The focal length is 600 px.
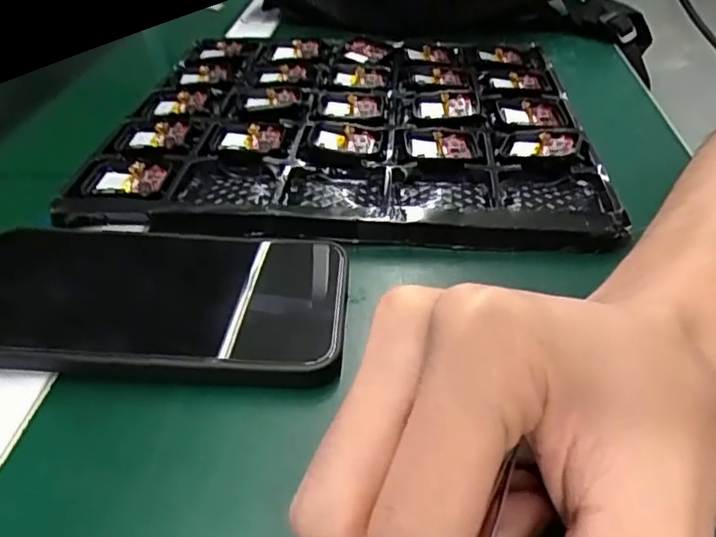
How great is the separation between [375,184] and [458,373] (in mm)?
219

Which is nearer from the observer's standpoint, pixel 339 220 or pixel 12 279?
pixel 12 279

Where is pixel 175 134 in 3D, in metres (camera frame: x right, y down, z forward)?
(-0.112, -0.082, 0.370)

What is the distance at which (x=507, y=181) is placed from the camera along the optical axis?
324 millimetres

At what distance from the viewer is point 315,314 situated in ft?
0.973

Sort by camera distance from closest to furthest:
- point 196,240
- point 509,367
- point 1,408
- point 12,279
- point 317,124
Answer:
point 509,367
point 1,408
point 12,279
point 196,240
point 317,124

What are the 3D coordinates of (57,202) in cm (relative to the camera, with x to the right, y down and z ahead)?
(-15.2, -3.3, 30.4)

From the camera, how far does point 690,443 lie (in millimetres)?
136

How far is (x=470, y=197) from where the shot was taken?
317 mm

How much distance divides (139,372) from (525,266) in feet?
0.588

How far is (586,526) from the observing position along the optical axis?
0.126m

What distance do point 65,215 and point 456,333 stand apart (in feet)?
0.814

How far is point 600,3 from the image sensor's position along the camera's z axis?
516 millimetres

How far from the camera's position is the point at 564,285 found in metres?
0.290

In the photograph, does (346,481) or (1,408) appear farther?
(1,408)

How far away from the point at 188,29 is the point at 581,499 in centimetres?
71.7

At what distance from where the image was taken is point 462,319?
127 millimetres

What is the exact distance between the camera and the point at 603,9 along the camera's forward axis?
20.00 inches

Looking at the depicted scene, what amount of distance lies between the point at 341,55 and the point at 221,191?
0.199 m

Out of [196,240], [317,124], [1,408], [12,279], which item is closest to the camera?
[1,408]

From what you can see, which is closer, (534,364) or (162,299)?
(534,364)

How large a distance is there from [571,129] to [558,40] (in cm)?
19.1

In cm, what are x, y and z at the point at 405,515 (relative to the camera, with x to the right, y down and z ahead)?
(0.9, 4.8, 11.7)
